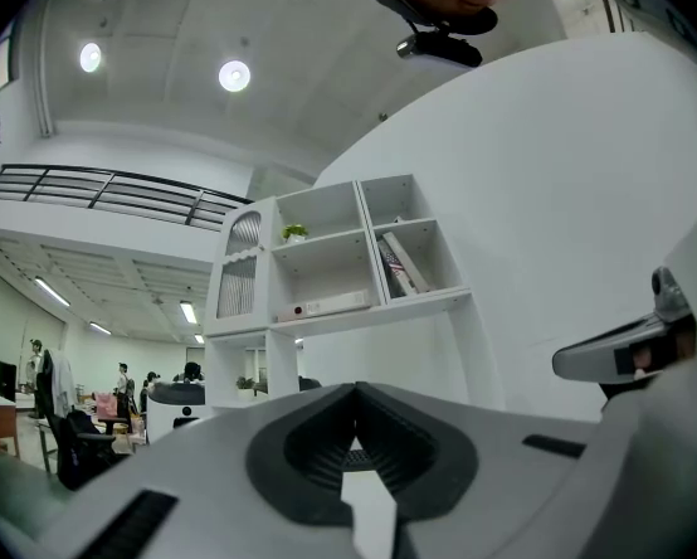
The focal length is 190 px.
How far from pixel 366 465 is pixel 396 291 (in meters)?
0.606

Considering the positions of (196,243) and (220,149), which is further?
(220,149)

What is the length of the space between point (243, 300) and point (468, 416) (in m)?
0.777

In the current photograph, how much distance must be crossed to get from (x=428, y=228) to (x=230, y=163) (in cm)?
471.0

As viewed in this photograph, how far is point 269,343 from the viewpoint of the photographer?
0.600 m

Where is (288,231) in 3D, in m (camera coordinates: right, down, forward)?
(-0.270, -0.221, 0.833)

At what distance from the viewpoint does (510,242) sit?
2.228 feet

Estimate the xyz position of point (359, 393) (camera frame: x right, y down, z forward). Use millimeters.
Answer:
(6, 62, 93)

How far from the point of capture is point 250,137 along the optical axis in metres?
3.507

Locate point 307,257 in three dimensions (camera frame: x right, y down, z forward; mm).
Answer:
(-184, -100, 848)

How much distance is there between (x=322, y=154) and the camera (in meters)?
4.593

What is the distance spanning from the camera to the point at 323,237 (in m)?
0.755

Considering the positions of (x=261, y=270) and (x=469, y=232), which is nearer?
(x=261, y=270)

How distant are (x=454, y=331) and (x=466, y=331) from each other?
4.02 inches

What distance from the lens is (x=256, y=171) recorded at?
4.059 m

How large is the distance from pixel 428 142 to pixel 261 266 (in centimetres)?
139.1

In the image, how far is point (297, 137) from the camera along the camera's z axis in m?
4.131

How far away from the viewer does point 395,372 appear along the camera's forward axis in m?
1.054

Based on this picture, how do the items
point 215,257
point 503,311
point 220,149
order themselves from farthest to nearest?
point 220,149, point 215,257, point 503,311

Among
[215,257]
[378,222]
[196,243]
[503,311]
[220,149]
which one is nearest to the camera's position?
[503,311]

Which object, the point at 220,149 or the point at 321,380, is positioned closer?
the point at 321,380

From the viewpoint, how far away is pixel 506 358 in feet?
1.981

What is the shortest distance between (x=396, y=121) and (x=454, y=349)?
1.994 meters
